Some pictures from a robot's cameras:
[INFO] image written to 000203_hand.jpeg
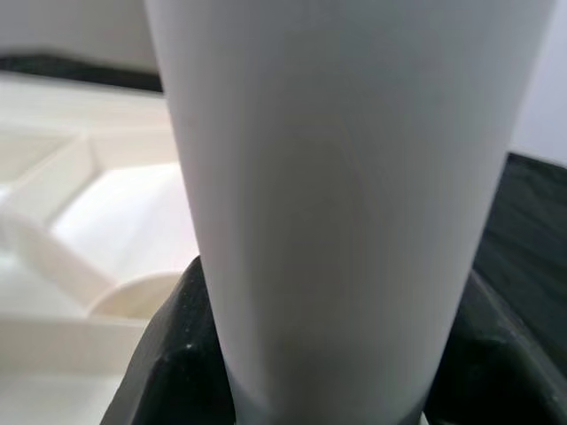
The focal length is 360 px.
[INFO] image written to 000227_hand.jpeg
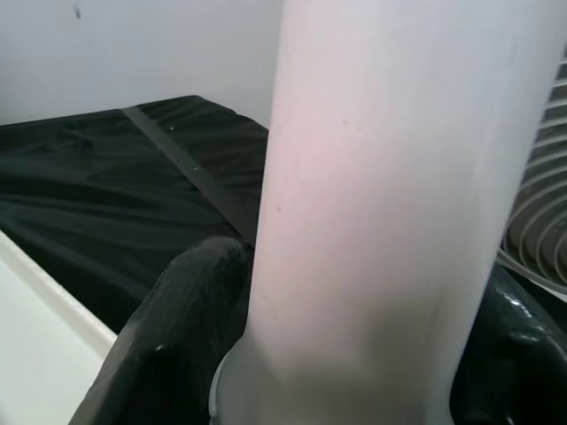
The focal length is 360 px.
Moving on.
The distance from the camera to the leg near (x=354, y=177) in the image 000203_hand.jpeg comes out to 4.7 centimeters.
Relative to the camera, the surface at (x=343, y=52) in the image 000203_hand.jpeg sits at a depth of 4.1 centimeters.
